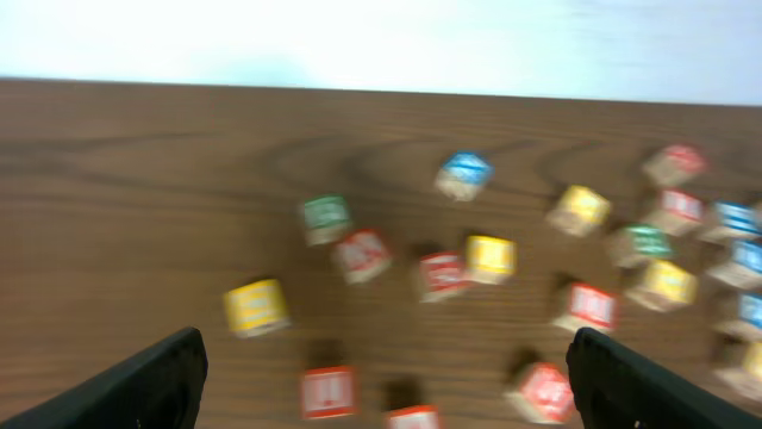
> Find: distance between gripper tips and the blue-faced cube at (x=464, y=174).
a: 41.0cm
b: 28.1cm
b
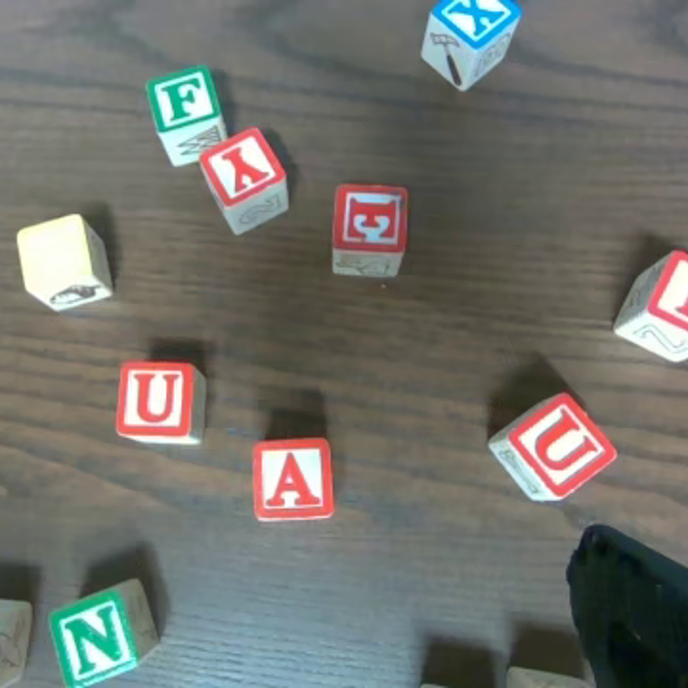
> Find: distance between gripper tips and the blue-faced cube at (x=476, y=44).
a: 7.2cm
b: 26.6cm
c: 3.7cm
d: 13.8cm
b
